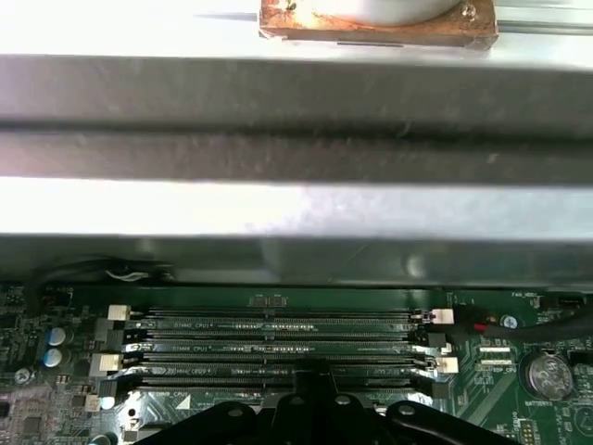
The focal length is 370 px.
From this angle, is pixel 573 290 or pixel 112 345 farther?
pixel 573 290

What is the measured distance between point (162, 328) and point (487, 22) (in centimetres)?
26.9

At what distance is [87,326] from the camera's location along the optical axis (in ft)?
0.56

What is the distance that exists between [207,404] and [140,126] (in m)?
0.16

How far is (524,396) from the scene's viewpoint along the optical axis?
17.1 centimetres

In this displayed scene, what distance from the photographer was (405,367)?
0.17 metres

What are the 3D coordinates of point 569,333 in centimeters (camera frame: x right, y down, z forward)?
(13.2, 5.1, 17.5)

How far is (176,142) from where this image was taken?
1.39 inches

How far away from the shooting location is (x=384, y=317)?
0.17 metres

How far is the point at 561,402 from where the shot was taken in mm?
171

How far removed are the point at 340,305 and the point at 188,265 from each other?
2.88 inches

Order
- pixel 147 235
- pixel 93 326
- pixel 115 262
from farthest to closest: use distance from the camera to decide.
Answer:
pixel 93 326
pixel 115 262
pixel 147 235

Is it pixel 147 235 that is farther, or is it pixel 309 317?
pixel 309 317

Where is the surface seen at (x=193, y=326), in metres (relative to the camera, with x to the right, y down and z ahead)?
(-0.049, 0.047, 0.172)

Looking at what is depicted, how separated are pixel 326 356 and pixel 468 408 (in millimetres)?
72

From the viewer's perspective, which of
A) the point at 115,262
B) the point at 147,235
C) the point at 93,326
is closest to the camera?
the point at 147,235

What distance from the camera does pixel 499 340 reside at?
174mm

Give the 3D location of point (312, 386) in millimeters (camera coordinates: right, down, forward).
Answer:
(5, 54, 124)

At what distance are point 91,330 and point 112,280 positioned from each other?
1.00 inches

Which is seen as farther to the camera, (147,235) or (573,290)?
(573,290)

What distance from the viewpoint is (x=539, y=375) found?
6.62 inches

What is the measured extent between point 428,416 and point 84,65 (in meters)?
0.11

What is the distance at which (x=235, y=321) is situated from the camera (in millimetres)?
174
